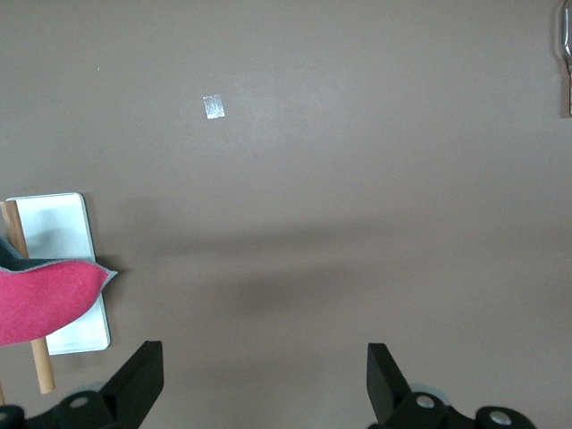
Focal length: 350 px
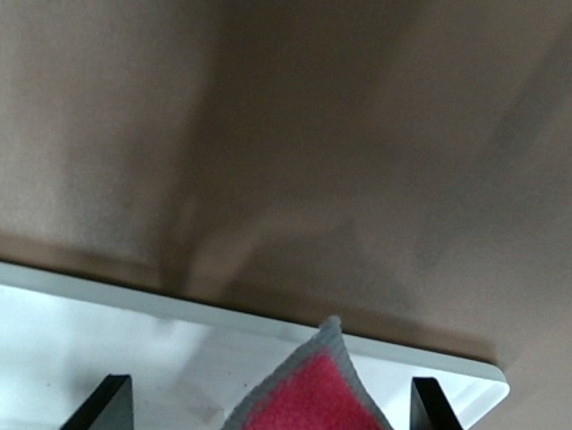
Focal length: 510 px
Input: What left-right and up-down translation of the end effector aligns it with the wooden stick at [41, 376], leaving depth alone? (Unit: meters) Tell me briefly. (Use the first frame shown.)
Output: Move 0.294m left and 0.155m down to align with the wooden stick at [41, 376].
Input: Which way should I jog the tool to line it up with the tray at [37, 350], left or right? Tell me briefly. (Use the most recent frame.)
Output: Hmm, left.
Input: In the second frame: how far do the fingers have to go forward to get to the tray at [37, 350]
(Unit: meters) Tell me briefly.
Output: About 0.022m, forward only.
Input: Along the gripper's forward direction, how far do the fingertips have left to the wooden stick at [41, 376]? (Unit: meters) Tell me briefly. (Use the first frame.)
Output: Roughly 0.245m.
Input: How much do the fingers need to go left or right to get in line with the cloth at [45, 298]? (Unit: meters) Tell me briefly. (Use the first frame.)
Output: My estimate is 0.284m left.
